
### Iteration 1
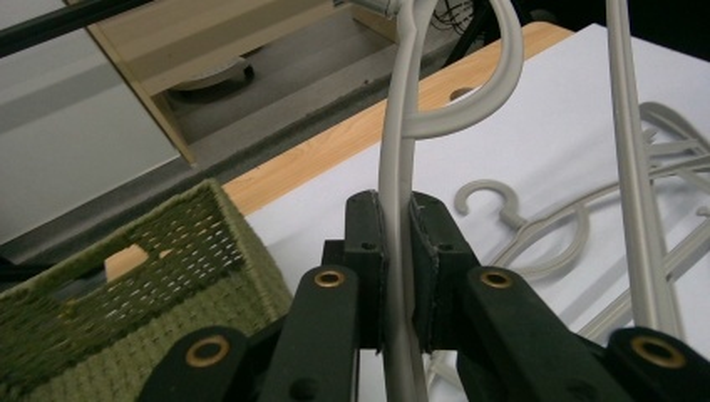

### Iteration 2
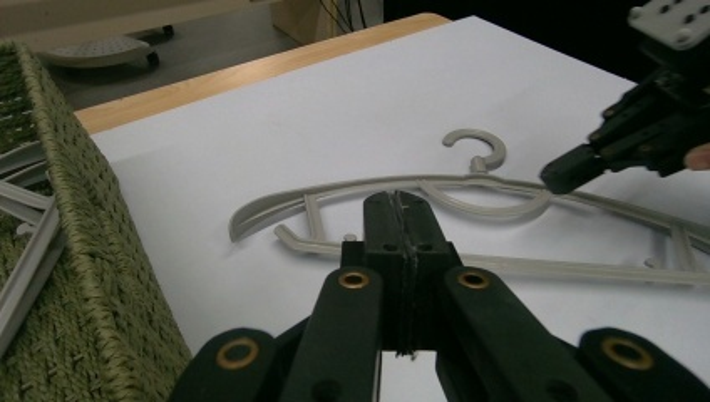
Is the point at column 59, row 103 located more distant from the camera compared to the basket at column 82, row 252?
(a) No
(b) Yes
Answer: b
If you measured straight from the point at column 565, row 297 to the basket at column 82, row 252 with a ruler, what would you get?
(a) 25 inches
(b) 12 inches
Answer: b
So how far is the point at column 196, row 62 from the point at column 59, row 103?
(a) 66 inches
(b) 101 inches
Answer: a
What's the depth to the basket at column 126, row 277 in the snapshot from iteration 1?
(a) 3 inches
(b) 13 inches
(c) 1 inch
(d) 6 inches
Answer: b
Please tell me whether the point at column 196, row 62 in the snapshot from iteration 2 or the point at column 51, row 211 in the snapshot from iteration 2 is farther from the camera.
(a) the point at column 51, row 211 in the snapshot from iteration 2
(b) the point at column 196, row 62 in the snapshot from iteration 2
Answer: b
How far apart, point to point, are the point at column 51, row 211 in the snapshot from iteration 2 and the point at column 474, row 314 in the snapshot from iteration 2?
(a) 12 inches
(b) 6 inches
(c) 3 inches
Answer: a
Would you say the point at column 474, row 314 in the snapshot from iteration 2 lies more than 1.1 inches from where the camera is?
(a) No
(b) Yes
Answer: b
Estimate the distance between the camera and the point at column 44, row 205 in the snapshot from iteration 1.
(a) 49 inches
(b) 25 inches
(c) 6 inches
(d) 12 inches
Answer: a
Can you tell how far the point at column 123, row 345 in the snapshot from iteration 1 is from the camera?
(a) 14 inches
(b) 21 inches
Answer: a
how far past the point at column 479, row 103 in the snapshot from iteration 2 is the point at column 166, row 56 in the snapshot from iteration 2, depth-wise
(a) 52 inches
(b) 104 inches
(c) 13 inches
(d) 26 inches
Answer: a
